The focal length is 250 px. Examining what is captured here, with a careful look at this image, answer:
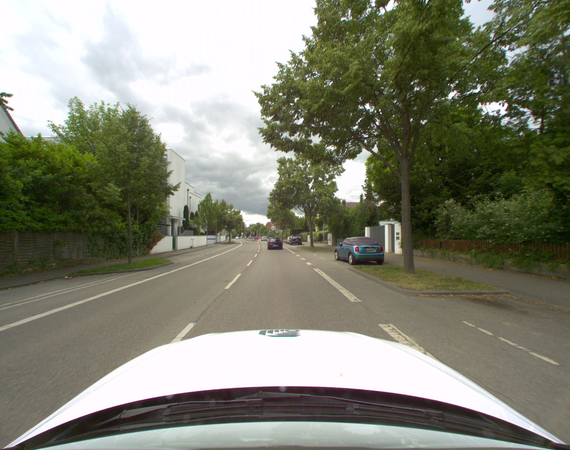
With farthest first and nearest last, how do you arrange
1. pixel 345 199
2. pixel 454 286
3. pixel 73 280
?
1. pixel 345 199
2. pixel 73 280
3. pixel 454 286

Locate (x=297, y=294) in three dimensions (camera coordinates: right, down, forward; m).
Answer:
(0.33, 1.79, 6.45)

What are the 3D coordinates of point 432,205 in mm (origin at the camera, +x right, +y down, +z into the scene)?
(8261, -1071, 14406)

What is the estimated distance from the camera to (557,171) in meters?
6.47

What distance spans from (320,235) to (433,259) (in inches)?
1090

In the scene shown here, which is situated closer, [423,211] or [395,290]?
[395,290]

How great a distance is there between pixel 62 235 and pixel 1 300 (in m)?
6.76

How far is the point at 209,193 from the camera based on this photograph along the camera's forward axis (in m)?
52.1

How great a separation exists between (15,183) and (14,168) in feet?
4.92

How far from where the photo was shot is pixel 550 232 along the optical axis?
809 centimetres

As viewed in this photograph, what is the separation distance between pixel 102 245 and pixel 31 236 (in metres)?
4.55

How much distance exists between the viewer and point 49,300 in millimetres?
6206

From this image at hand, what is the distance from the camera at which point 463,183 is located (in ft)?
52.1

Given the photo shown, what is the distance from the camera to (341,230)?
2941 cm

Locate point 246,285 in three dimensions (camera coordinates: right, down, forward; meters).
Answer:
(-1.23, 1.88, 7.76)

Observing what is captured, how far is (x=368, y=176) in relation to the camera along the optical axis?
1679cm

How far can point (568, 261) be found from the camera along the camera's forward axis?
299 inches

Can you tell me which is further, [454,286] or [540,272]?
[540,272]

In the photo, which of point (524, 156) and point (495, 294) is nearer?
point (495, 294)

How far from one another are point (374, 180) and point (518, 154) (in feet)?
26.1

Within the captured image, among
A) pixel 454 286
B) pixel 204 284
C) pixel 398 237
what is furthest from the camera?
pixel 398 237

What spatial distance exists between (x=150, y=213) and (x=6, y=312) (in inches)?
592

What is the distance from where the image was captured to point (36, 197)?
10.8 meters
